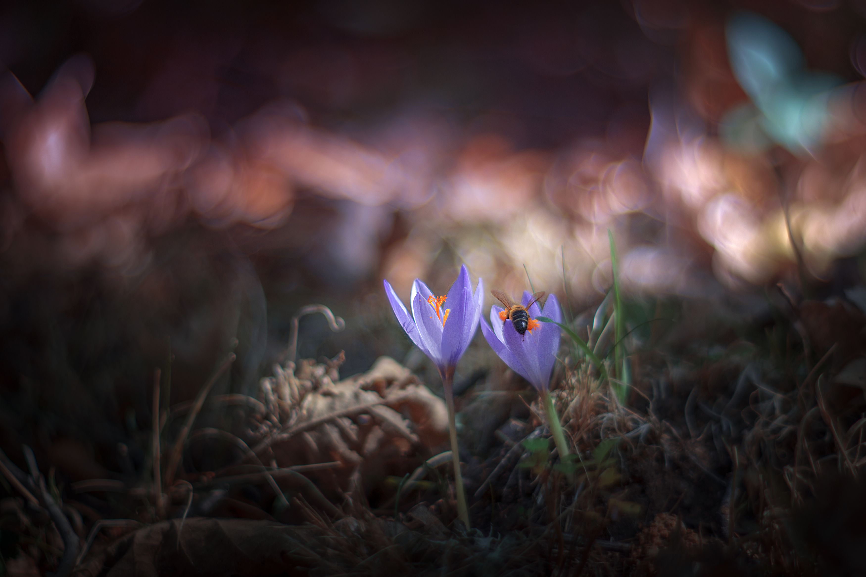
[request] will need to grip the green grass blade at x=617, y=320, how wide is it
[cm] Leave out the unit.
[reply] 0.4
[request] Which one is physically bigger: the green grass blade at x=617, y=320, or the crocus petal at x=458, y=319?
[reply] green grass blade
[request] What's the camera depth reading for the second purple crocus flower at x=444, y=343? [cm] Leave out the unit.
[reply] 19.1
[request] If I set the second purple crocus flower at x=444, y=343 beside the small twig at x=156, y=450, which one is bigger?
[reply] second purple crocus flower
